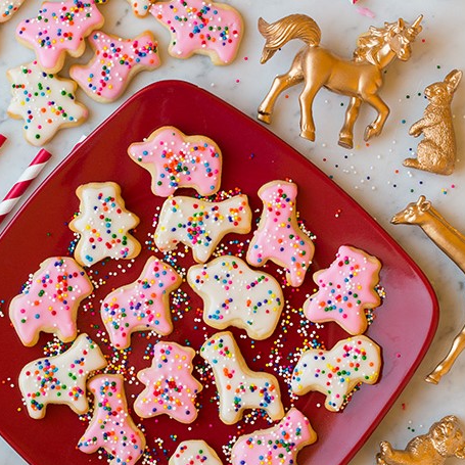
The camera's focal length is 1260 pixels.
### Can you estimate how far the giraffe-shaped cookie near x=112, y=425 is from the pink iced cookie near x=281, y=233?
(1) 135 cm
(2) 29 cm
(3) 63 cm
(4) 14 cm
4

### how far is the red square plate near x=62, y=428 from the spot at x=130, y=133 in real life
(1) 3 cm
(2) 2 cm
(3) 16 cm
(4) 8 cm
3

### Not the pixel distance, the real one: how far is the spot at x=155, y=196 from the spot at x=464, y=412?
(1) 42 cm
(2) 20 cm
2

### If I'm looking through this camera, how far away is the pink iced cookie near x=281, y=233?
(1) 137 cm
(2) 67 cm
2

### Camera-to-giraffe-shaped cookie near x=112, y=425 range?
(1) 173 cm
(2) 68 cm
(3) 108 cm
2

